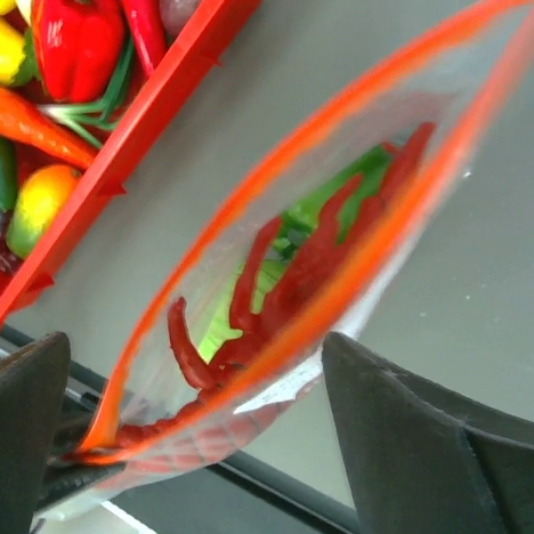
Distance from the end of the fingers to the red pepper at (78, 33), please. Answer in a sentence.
The red pepper at (78, 33) is located 302 mm from the end effector's fingertips.

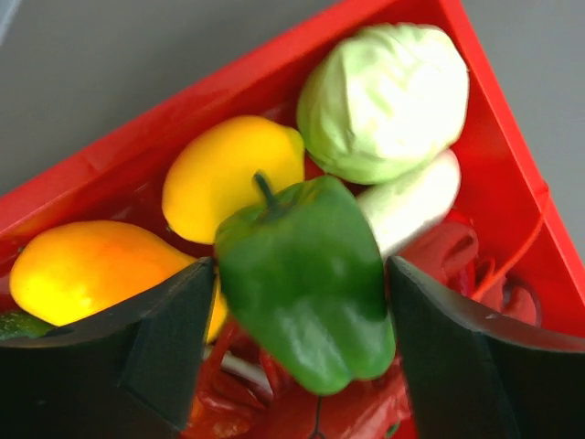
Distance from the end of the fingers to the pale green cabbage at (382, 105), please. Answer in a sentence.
The pale green cabbage at (382, 105) is located 86 mm from the end effector's fingertips.

